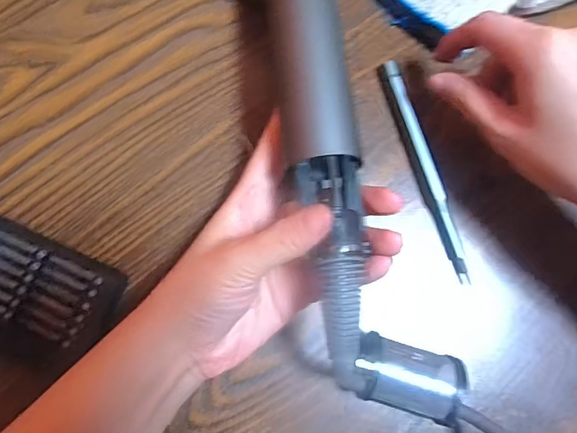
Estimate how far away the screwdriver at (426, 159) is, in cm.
28.0
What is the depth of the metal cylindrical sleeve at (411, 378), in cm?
24.2
